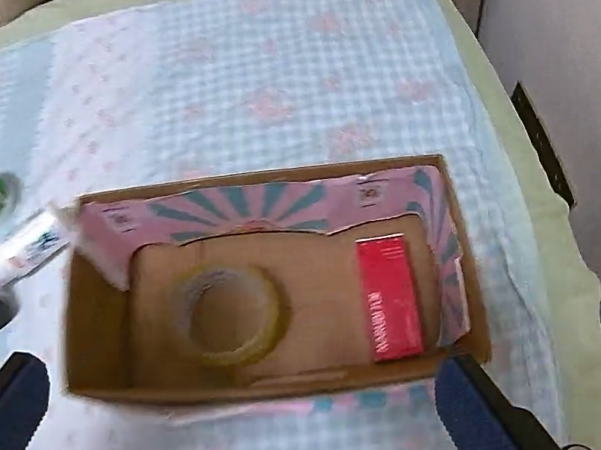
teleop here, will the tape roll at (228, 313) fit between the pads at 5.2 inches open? yes
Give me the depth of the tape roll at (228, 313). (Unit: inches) 16.1
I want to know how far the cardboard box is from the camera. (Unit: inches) 15.9
